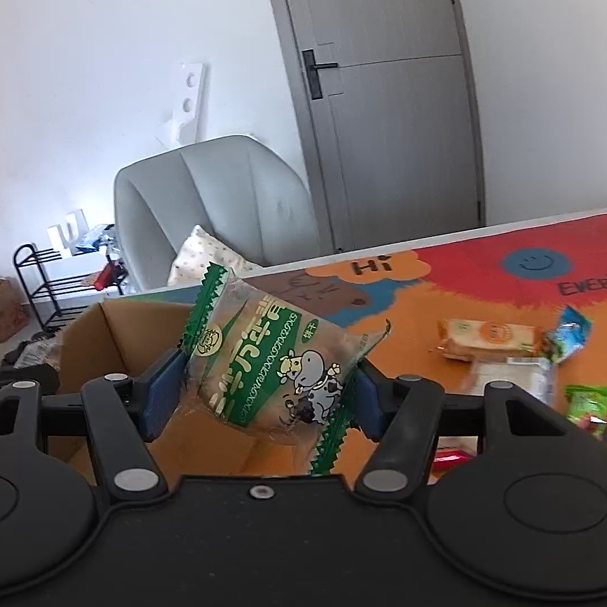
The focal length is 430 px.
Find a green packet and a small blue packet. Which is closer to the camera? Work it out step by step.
Green packet: at (270, 367), depth ≈ 12.4 cm
Small blue packet: at (566, 339), depth ≈ 28.4 cm
Comparison: 12.4 < 28.4
Closer to the camera: green packet
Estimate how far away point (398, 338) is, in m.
0.391
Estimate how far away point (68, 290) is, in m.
2.265
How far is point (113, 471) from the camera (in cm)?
5.8
